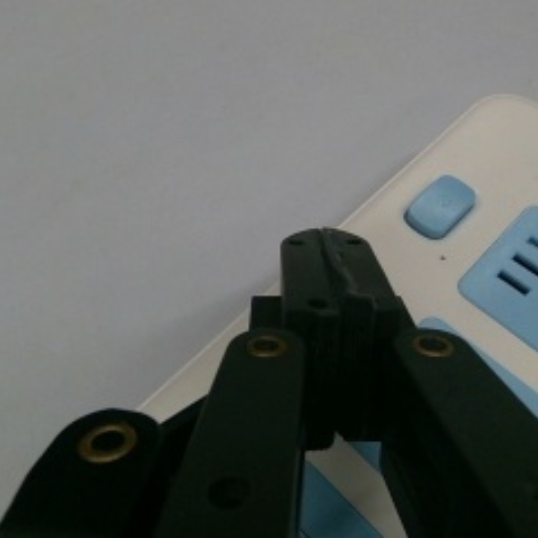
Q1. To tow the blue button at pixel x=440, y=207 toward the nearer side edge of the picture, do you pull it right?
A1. yes

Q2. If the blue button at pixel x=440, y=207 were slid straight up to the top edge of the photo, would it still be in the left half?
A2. no

